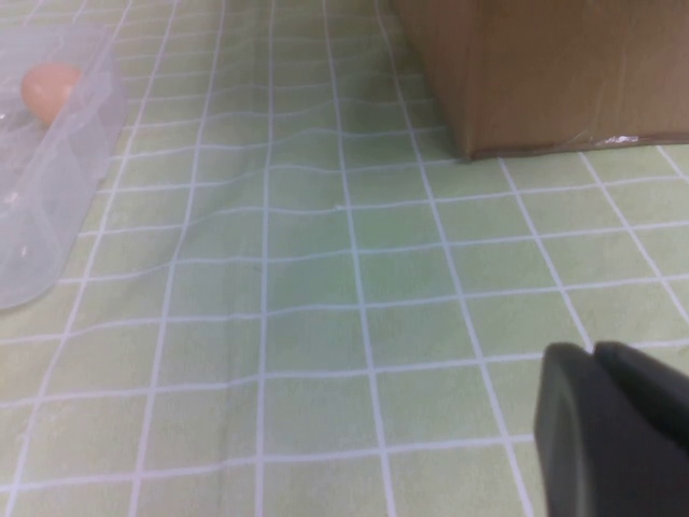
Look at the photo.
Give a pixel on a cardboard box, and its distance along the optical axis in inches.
column 538, row 65, 14.0 inches
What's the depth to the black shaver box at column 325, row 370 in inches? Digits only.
not found
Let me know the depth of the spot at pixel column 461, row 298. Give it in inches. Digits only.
12.3
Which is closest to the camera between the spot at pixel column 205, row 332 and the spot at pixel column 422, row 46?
spot at pixel column 205, row 332
